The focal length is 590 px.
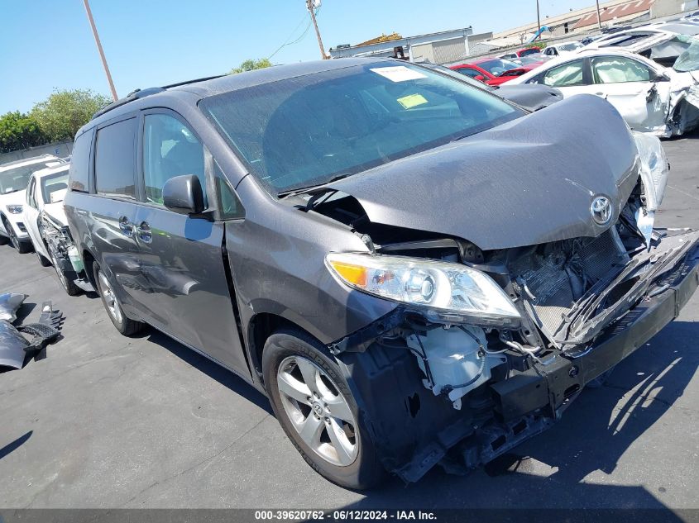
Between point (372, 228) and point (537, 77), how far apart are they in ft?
29.3

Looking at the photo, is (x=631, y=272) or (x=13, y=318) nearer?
(x=631, y=272)

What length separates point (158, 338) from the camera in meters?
5.57

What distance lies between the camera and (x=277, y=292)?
2617 millimetres

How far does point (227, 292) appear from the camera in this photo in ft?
9.93

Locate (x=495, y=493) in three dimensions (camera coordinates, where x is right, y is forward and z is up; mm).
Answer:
(660, 2650, -1048)

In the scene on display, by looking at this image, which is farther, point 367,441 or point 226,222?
point 226,222

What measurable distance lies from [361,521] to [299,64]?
111 inches

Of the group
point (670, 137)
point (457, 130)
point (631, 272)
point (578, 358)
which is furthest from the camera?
point (670, 137)

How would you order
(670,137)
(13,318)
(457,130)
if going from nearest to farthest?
(457,130) < (13,318) < (670,137)

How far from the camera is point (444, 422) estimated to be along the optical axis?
2426 millimetres

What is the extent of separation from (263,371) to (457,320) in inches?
48.7

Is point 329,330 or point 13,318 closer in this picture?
point 329,330

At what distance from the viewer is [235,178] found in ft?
9.49

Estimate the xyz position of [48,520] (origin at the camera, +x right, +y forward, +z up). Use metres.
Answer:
(-1.63, 3.18, -1.41)

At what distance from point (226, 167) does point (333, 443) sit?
145 cm

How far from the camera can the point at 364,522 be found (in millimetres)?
2670

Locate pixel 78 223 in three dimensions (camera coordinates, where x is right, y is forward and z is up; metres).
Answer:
(-2.43, 5.27, 0.34)

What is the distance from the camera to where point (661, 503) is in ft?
7.85

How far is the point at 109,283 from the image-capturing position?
503 centimetres

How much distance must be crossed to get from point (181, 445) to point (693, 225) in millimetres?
4660

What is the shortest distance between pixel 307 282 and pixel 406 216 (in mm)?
498

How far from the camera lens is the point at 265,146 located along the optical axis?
3064 millimetres
